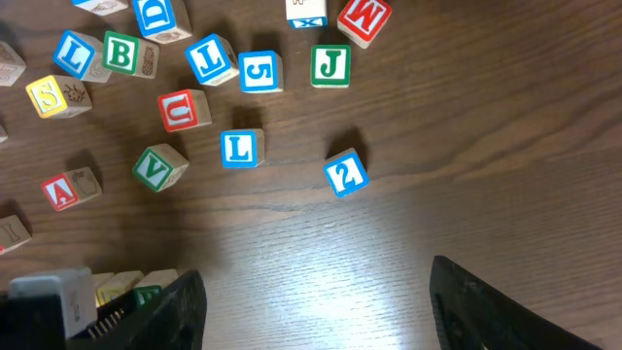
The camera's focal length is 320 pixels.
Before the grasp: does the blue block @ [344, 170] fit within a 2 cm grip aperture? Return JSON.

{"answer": false}

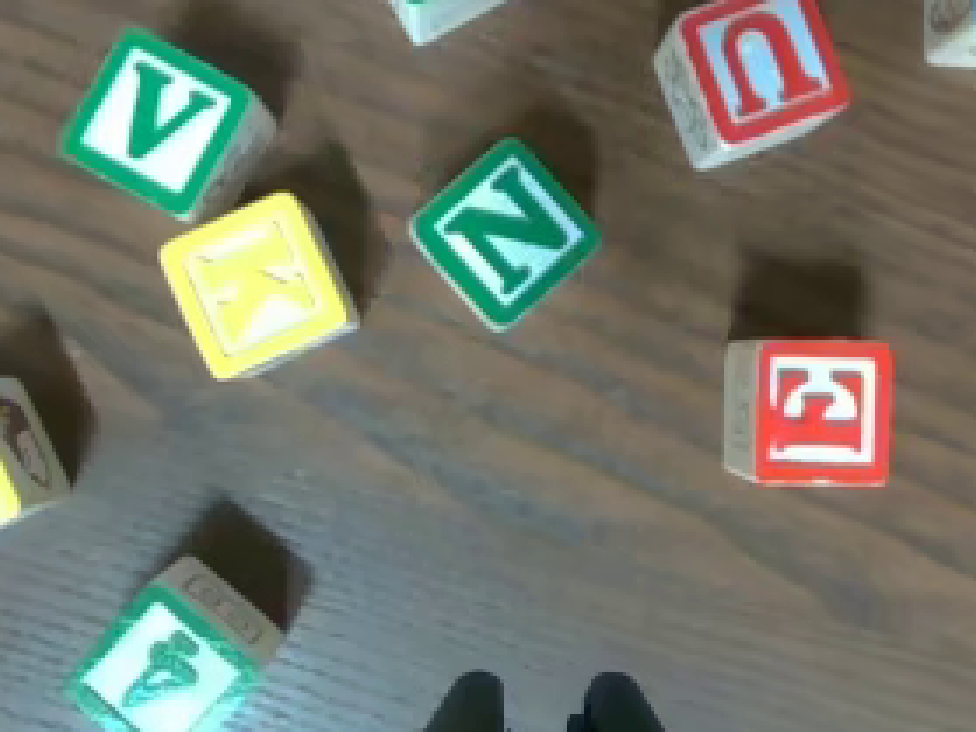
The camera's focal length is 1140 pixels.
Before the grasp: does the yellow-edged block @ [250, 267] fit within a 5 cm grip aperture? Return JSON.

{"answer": true}

